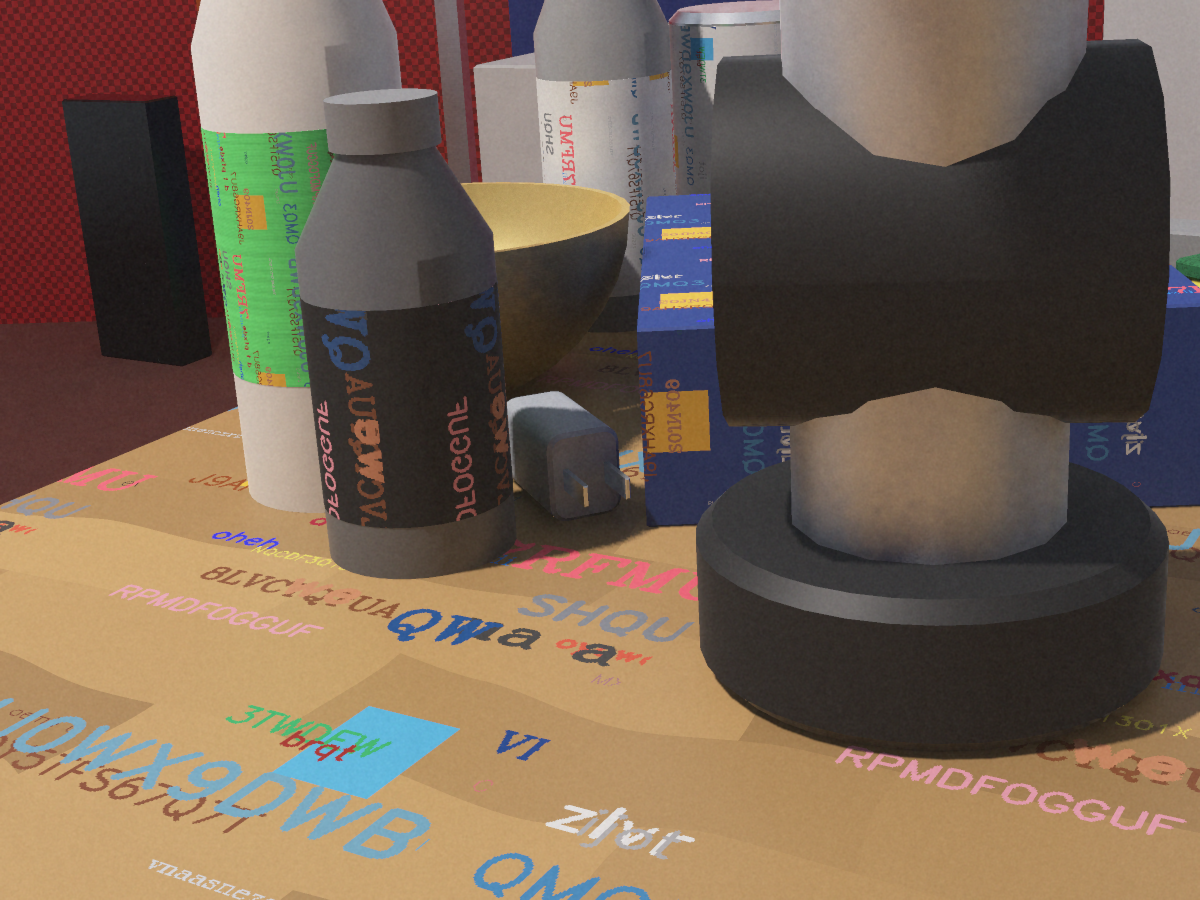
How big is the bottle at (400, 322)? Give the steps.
Actual size ≈ 13.0 cm
Opposite edges: (381, 90), (422, 577)
Apparent size = √((422 − 381)² + (577 − 90)²) = 489 px
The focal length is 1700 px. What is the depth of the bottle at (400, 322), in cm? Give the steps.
Depth = focal length × actual size / apparent size = 1700 × 13.0 / 489 = 45.2 cm
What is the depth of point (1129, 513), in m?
0.386
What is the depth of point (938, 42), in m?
0.324
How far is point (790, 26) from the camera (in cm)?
34.5
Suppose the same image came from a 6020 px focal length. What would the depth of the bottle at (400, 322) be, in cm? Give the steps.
Depth = focal length × actual size / apparent size = 6020 × 13.0 / 489 = 160.0 cm
